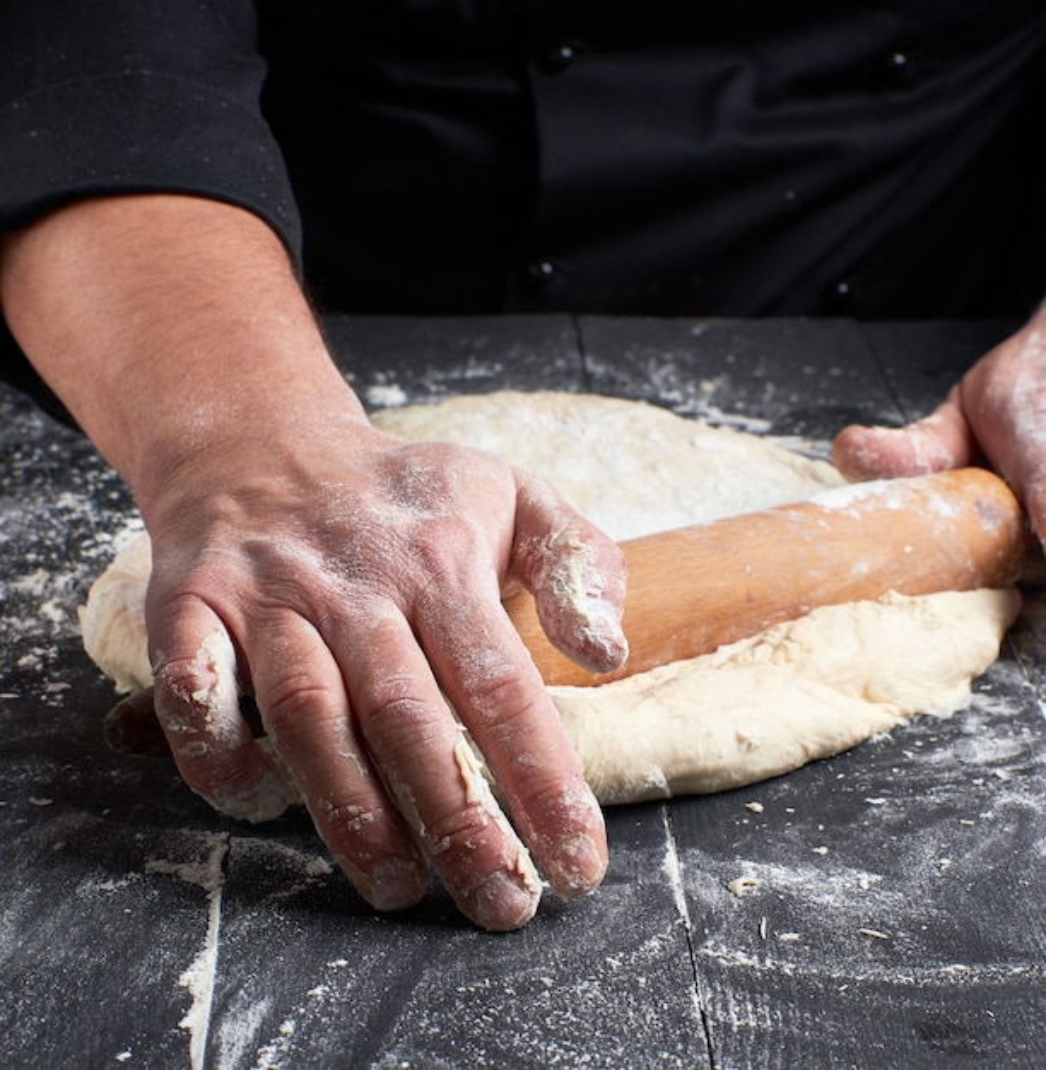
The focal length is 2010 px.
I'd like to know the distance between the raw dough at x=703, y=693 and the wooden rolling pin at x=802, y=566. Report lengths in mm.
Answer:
74 mm
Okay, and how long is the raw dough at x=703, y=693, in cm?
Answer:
33.2 cm
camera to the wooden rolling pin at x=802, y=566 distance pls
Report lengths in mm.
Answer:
793 mm
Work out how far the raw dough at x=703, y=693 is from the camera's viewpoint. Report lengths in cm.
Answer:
75.5 cm
